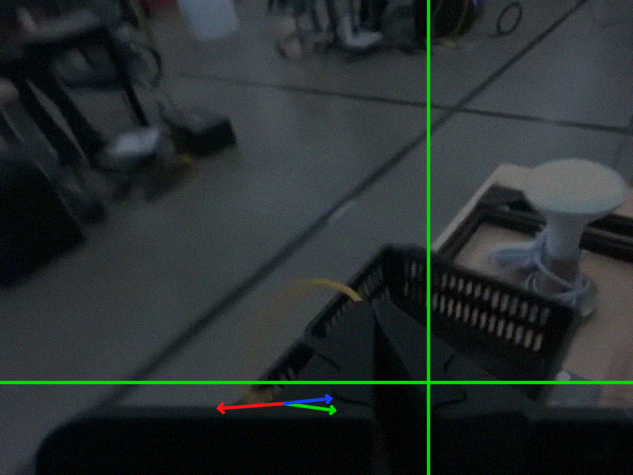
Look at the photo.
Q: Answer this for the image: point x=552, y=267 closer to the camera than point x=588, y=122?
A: yes
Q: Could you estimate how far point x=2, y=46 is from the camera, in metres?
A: 2.57 metres
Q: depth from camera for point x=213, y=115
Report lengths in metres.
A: 3.42 metres
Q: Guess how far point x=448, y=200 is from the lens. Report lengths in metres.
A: 2.22 metres
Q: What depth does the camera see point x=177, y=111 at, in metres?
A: 3.66 metres
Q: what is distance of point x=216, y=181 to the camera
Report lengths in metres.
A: 2.89 metres
